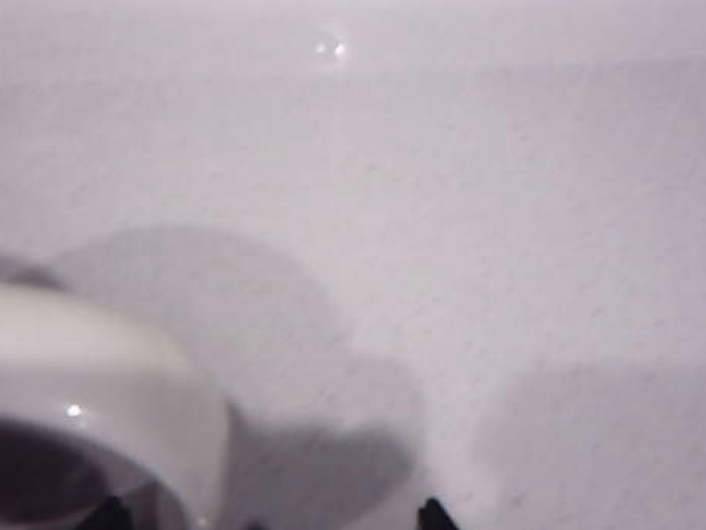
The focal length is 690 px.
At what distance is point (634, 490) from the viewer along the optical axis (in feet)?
0.520

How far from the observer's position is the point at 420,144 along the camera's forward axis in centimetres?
24.4

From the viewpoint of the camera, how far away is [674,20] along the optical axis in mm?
339

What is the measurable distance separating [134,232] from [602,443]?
0.136m

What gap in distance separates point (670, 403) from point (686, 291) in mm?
44

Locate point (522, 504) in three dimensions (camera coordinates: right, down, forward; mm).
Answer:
(37, 52, 153)

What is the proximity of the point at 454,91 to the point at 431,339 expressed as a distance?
0.126 metres

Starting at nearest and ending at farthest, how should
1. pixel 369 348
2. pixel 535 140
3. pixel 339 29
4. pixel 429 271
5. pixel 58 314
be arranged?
pixel 58 314 → pixel 369 348 → pixel 429 271 → pixel 535 140 → pixel 339 29

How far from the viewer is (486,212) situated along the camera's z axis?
22.2cm

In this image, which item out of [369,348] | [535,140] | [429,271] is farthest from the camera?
[535,140]

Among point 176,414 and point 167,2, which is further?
point 167,2

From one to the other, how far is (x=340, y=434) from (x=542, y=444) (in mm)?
47

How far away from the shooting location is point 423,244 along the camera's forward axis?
0.684 ft

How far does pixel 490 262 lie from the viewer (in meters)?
0.206

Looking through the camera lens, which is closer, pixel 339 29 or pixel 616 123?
pixel 616 123

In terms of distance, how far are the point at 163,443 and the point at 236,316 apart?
0.098m

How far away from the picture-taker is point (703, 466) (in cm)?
16.5

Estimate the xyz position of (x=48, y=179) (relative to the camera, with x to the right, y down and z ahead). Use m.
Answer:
(-0.092, -0.026, 0.210)

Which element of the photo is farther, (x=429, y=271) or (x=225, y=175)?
(x=225, y=175)

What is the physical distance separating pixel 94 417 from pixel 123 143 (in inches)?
6.60

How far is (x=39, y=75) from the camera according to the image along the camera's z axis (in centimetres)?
24.8

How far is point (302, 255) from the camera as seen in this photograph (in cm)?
20.0

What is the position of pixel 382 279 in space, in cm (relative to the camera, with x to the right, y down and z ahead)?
(0.8, 0.4, 19.6)
